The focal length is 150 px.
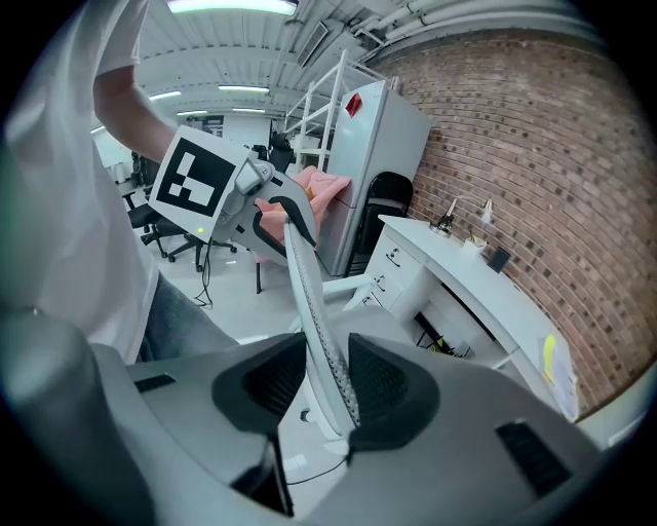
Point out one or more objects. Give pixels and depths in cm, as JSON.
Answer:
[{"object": "white desk", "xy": [462, 283], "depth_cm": 44.3}]

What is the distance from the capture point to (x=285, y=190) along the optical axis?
169mm

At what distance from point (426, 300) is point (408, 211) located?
77.6 cm

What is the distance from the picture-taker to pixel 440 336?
0.95m

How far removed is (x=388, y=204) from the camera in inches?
43.29

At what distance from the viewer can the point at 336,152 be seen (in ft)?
3.67

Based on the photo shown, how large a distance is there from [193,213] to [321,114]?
183.0 centimetres

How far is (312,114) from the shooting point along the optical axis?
1.40 m

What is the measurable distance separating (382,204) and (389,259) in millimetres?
473

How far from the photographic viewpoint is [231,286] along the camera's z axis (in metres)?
1.11

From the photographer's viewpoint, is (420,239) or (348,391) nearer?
(348,391)

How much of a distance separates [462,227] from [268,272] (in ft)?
5.13

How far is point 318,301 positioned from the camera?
12.4 centimetres

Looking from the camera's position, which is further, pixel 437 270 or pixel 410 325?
pixel 410 325

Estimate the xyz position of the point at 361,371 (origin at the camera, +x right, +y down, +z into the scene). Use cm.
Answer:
(2.0, 6.9, 8.1)

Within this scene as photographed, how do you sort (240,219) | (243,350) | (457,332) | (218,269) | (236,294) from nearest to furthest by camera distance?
(243,350)
(240,219)
(457,332)
(236,294)
(218,269)

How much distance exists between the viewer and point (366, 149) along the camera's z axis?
821 millimetres

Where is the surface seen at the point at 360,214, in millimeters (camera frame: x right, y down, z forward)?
(233, -320, 1106)
